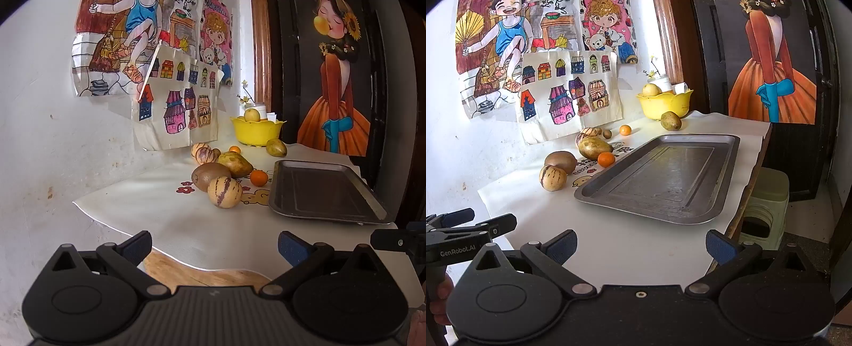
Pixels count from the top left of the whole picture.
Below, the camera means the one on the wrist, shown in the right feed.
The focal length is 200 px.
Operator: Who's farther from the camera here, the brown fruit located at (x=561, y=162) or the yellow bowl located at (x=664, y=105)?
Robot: the yellow bowl
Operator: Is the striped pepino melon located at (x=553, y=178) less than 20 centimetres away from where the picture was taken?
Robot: no
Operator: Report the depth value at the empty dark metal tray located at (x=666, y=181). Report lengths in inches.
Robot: 11.4 inches
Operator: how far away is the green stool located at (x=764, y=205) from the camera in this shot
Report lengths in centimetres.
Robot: 64.7 centimetres
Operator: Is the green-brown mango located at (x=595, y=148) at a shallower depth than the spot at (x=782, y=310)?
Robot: no
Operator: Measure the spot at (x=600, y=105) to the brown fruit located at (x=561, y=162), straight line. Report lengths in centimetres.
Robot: 33.5 centimetres
